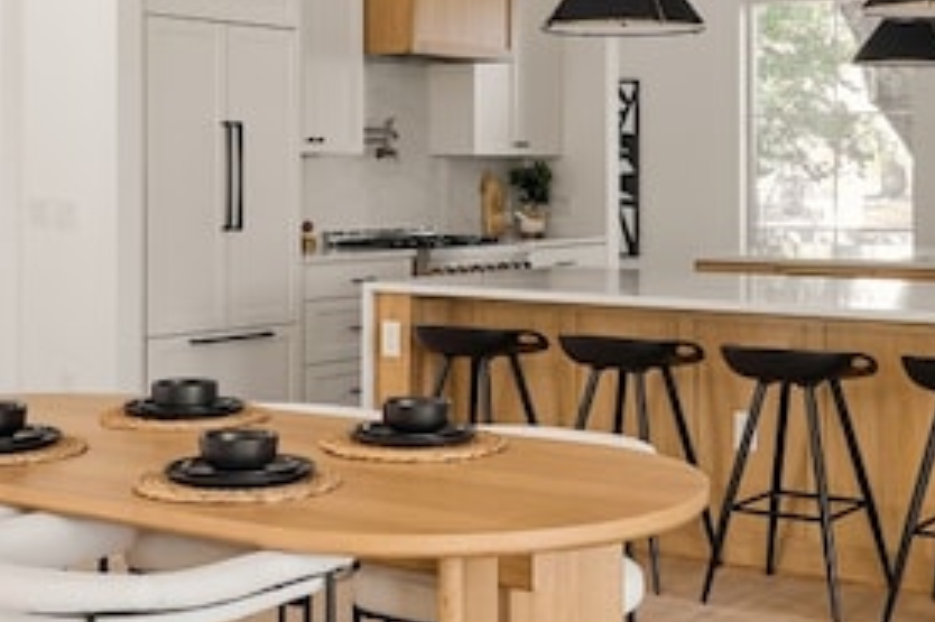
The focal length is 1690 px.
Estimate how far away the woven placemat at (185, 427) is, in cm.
353.1
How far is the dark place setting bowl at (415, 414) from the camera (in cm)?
327.0
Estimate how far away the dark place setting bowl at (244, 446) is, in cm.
287.1
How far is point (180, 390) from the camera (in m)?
3.570
